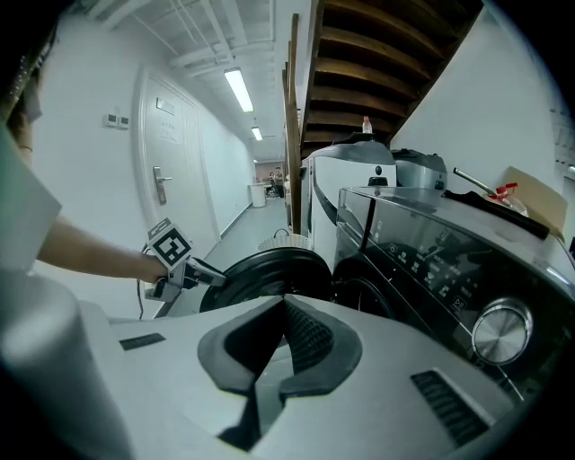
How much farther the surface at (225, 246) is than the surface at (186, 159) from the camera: 0.589 m.
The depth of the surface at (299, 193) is 1.721 m.
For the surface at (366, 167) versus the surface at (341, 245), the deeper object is the surface at (366, 167).
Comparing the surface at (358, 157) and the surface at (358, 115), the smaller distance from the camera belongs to the surface at (358, 157).
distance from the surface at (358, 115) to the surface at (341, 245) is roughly 1.666 m
